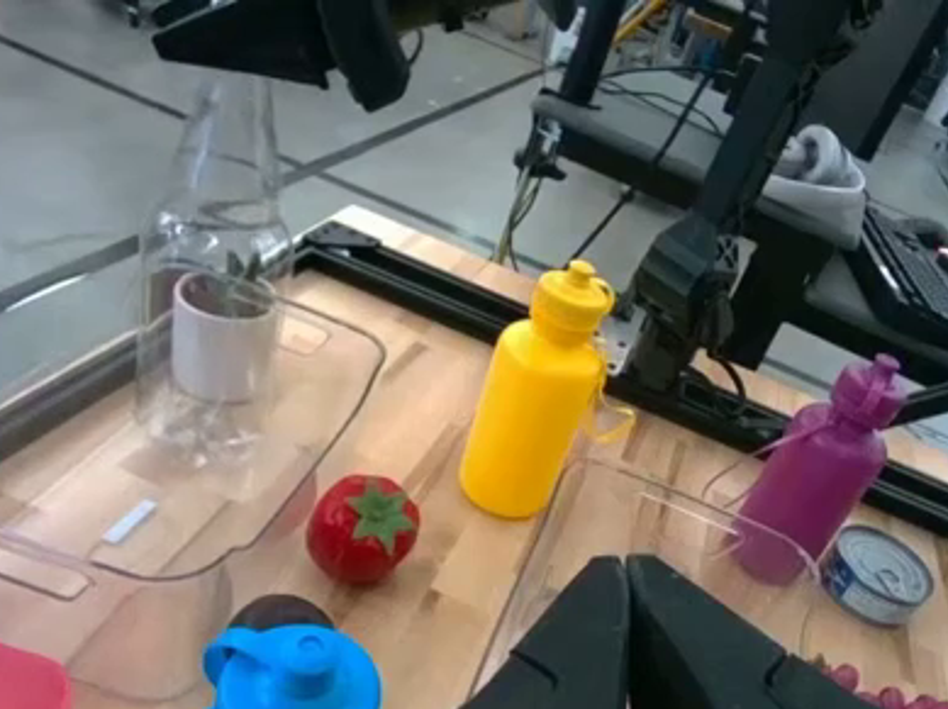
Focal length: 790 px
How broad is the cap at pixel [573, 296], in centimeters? 4.8 cm
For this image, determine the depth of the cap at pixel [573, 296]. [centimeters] 50.2 cm
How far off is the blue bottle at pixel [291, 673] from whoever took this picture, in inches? 8.7 in
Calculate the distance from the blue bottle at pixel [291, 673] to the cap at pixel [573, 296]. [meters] 0.334 m
